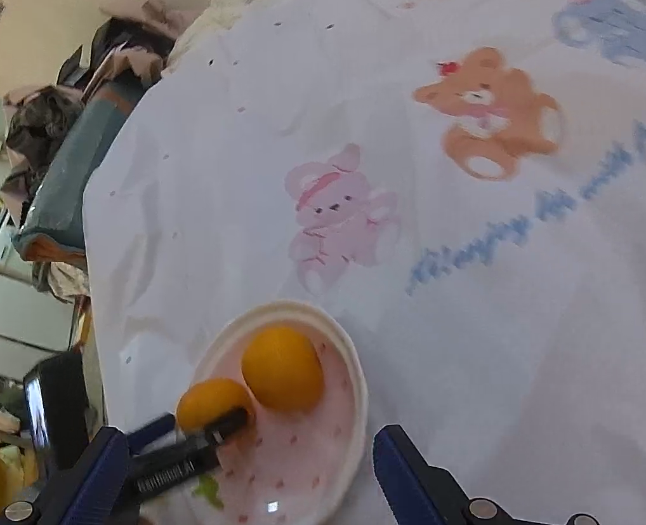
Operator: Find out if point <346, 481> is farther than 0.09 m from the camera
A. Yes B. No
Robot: A
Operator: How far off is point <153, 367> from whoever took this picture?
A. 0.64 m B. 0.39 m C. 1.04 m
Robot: B
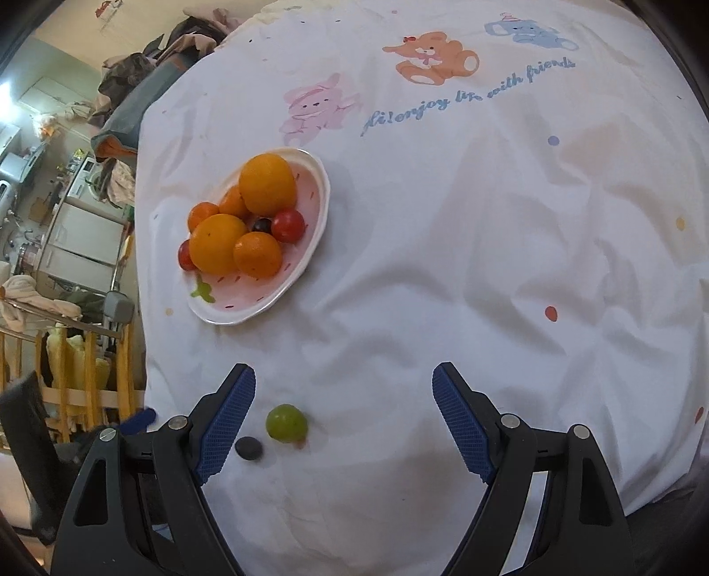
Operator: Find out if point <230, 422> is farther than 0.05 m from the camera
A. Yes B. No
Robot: A
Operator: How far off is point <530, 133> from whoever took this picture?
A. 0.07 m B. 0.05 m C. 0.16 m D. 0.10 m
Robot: C
